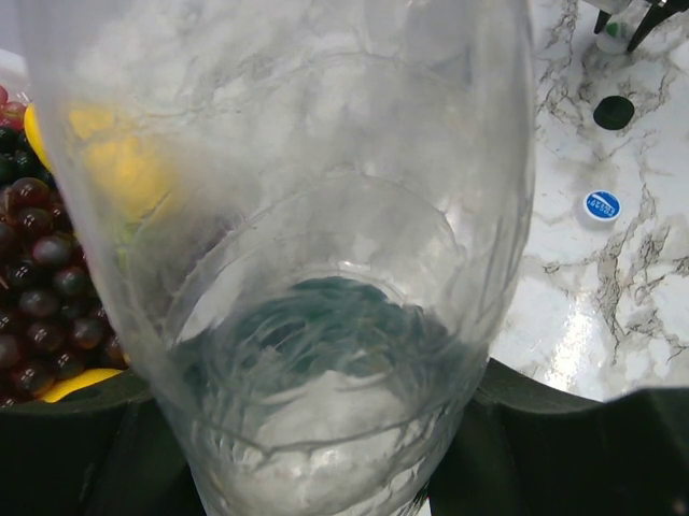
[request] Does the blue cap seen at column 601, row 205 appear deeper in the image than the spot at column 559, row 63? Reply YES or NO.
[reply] NO
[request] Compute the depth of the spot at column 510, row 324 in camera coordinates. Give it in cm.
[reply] 31.3 centimetres
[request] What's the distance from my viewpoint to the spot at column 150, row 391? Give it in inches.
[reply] 3.0 inches
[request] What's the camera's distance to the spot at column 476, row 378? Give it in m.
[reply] 0.085 metres
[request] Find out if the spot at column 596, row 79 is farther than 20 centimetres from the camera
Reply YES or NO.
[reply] YES
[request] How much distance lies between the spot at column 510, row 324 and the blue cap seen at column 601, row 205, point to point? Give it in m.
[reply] 0.122 metres
